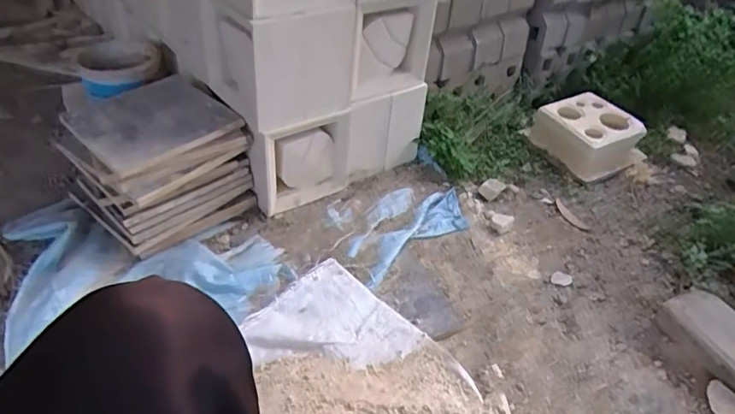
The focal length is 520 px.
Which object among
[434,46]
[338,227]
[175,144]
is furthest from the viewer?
[434,46]

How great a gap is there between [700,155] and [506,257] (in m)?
0.816

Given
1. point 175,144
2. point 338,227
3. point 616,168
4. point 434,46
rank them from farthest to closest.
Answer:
point 616,168, point 434,46, point 338,227, point 175,144

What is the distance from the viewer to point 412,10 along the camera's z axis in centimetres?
111.0

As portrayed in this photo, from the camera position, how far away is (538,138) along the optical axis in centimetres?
147.2

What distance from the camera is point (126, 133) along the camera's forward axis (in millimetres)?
899

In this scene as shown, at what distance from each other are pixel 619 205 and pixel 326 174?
72.7 centimetres

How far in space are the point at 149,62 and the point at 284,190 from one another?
1.536ft

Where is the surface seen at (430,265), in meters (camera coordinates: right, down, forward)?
(0.125, 0.116, 1.027)

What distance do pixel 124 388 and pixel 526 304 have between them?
844 millimetres

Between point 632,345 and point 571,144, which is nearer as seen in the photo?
point 632,345

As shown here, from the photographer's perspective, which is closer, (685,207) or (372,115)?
(372,115)

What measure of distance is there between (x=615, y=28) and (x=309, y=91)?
119.0 centimetres

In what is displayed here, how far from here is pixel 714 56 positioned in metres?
1.599

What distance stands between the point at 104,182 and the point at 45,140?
410 mm

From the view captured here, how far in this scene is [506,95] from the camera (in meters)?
1.501

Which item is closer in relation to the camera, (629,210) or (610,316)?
(610,316)

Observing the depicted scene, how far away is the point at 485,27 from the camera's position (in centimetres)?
135.1

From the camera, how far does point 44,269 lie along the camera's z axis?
90.1 cm

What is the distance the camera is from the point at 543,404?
812 millimetres

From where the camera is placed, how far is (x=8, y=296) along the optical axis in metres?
0.864

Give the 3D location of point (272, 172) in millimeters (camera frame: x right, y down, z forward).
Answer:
(-189, -69, 1025)

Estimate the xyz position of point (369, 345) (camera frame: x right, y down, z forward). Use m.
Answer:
(0.004, 0.228, 0.850)
